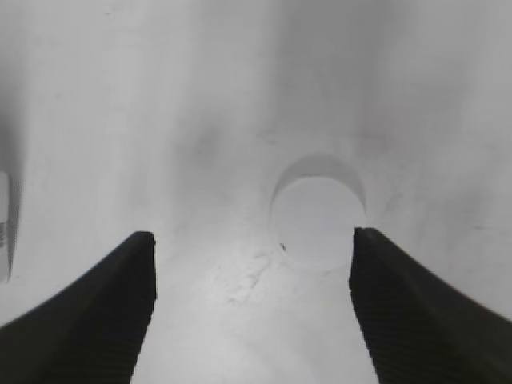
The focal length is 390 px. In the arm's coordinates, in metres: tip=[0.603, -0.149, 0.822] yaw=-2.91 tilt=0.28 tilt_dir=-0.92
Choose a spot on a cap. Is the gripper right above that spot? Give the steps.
Cap: pixel (317, 210)
Spot straight below the gripper: (262, 227)
Gap right in the image ≈ 0.021 m
Gap up in the image ≈ 0.006 m
Image right, in the arm's axes = (cos(yaw), sin(yaw)) = (cos(-2.91), sin(-2.91)) = (-0.973, -0.230)
Image up, in the arm's axes = (-sin(yaw), cos(yaw)) = (0.230, -0.973)
Move = gap right · image right + gap up · image up = 0.021 · (-0.973, -0.230) + 0.006 · (0.230, -0.973) = (-0.019, -0.011) m
Goal = tip + move = (0.603, -0.149) + (-0.019, -0.011) = (0.584, -0.160) m
Length of the move = √((-0.019)² + (-0.011)²) = 0.022 m
Lined up (within 0.02 m)? 0.022 ≥ 0.02, so no
